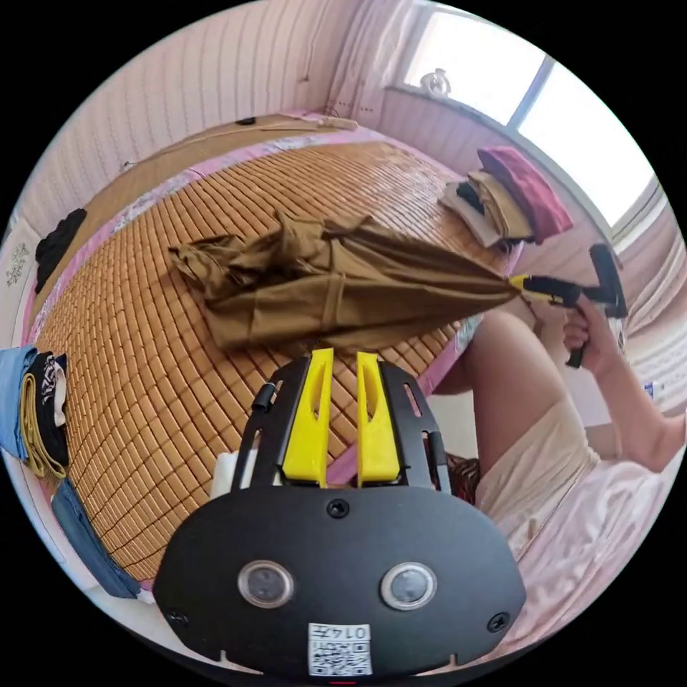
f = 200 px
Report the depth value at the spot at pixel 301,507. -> 4.5 cm
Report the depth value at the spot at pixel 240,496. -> 4.6 cm
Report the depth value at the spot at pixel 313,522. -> 4.2 cm
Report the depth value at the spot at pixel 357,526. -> 4.1 cm
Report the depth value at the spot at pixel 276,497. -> 4.7 cm
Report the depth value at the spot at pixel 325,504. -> 4.6 cm
